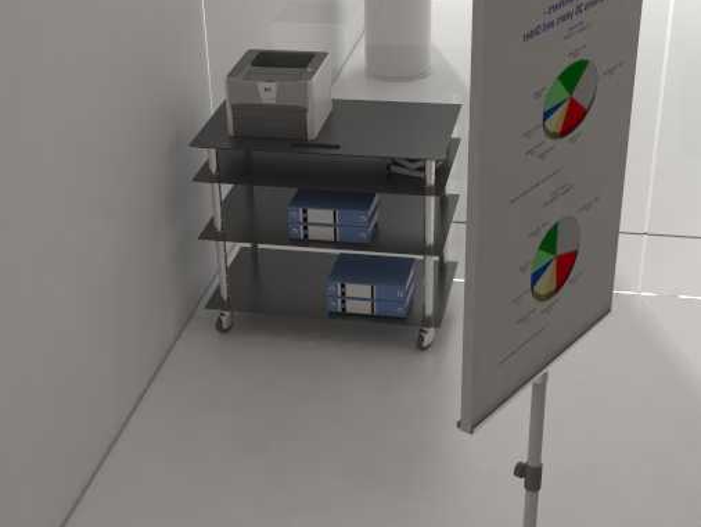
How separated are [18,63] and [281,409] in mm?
1715

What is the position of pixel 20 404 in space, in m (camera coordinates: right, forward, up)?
(-1.01, 3.70, -0.43)

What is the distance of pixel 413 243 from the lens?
15.9 feet

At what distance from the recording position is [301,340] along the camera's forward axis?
509 cm

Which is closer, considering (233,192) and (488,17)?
(488,17)

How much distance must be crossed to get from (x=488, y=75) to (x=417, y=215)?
2687 mm

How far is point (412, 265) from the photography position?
5053mm

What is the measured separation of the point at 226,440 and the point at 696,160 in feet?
7.23

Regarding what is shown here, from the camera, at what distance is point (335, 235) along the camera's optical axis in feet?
15.9

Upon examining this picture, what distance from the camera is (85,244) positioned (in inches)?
162

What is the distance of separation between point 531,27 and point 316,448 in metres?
2.32

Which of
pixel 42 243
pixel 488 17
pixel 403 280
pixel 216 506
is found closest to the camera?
pixel 488 17

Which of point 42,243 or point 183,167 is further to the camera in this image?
point 183,167

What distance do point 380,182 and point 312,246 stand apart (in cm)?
37

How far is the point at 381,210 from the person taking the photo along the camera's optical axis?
5.12 meters

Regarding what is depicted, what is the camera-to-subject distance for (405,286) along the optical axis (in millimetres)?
4892

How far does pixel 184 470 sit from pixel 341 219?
1.17 metres

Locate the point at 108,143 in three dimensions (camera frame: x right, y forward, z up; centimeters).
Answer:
(-84, 427, 41)

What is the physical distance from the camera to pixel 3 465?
142 inches

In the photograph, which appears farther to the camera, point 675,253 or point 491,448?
point 675,253

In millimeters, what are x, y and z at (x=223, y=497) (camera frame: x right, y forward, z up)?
(-438, 4190, -806)

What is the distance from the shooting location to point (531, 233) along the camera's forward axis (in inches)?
107

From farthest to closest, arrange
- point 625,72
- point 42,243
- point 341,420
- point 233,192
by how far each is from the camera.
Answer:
point 233,192, point 341,420, point 42,243, point 625,72
